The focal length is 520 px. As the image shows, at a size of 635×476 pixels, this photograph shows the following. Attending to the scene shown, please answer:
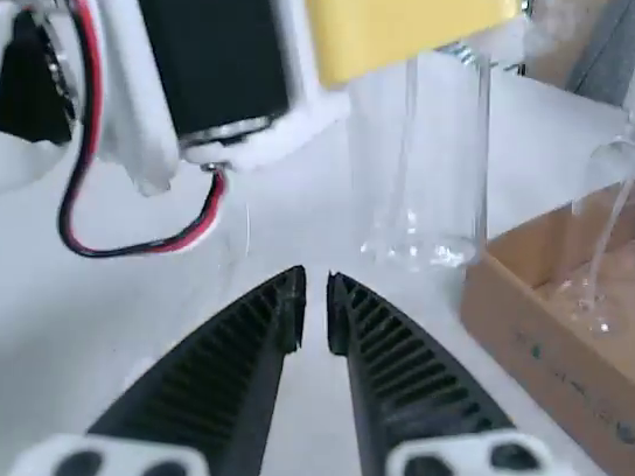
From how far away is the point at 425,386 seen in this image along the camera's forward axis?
9.5 cm

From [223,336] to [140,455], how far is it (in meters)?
0.036

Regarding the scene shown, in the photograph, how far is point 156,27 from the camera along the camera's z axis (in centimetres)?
8.7

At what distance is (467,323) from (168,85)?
240 millimetres

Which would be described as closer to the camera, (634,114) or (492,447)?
(492,447)

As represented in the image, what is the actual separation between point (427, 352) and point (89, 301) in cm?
29.0

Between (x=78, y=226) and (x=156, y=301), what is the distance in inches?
4.95

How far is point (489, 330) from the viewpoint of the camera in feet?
0.889

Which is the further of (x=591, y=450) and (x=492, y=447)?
(x=591, y=450)

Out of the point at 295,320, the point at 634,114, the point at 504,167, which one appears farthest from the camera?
the point at 504,167

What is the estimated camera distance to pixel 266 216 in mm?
409

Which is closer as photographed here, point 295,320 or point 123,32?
point 123,32

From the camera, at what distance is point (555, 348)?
0.228 metres

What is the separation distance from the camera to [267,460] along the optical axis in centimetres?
24.4

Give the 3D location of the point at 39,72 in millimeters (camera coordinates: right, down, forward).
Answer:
(-48, -29, 94)

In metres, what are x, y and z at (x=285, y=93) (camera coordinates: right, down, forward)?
(-0.006, -0.028, 0.100)

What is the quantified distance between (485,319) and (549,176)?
9.14 inches

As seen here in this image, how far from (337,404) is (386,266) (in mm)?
113

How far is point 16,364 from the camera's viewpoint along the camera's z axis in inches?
11.92

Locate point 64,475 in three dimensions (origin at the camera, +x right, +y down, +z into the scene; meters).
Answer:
(-0.034, 0.032, 0.074)

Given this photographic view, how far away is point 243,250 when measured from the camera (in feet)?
1.230

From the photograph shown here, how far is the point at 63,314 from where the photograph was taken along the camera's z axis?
0.334 metres

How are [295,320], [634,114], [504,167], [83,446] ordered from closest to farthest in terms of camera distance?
[83,446] < [295,320] < [634,114] < [504,167]
